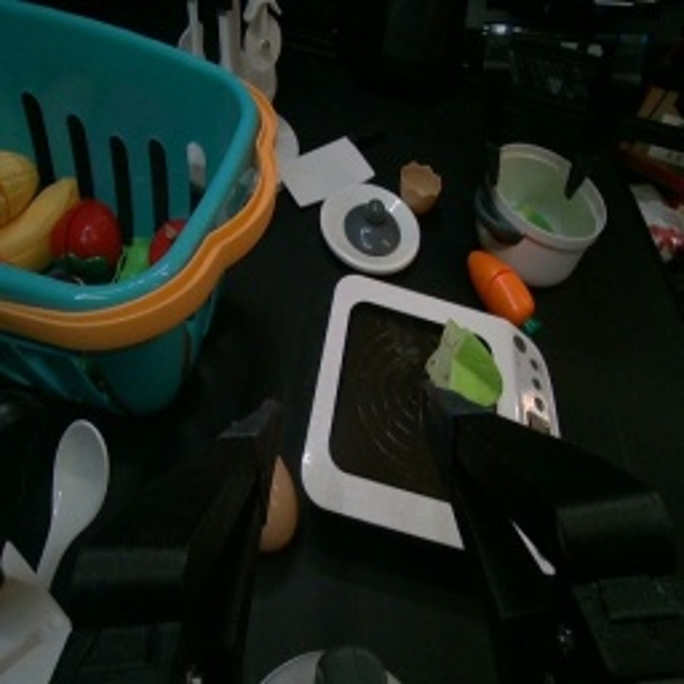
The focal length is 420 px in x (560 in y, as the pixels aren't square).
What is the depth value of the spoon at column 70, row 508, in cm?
The depth is 26.7 cm.
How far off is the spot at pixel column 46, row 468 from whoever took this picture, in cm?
About 28.4 cm from the camera.
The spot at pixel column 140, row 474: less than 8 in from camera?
nope
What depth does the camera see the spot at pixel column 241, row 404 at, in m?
Looks like 0.333 m.
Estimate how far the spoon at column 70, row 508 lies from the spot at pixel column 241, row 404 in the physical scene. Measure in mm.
About 124 mm, straight-line.
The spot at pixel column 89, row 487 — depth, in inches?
Maybe 10.7 in.
